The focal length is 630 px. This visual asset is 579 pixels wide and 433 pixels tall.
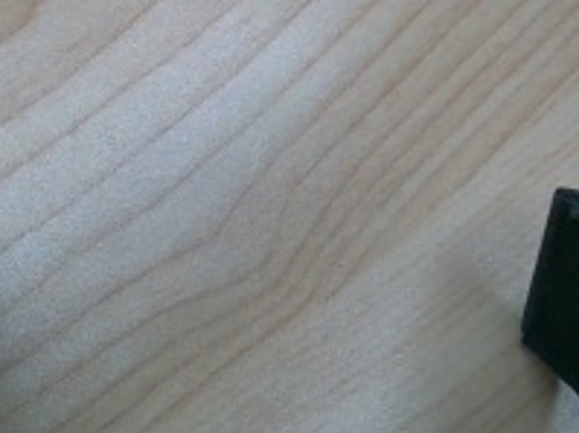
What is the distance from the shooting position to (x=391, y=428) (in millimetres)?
93

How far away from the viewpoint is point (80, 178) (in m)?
0.100

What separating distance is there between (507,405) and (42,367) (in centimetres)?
6.8

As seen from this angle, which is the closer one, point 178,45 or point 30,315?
point 30,315

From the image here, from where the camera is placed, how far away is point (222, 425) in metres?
0.089

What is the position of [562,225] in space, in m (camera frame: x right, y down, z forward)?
(0.033, 0.001, 0.085)

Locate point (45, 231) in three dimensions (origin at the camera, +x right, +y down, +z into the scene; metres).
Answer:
(-0.039, 0.002, 0.095)

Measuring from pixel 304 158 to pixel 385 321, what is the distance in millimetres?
30

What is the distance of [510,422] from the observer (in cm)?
9.7

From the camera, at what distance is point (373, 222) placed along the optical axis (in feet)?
0.347

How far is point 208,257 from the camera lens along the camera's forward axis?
0.098 metres

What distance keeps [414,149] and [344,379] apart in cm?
4.1

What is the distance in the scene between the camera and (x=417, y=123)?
11.5 cm

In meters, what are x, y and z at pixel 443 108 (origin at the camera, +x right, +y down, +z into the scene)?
(0.026, -0.019, 0.117)

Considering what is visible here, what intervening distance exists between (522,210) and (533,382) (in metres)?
0.028

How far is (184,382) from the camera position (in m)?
0.090

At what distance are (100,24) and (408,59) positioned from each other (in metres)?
0.056

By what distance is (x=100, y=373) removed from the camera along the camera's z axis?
0.088 m

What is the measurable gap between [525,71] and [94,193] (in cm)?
8.0
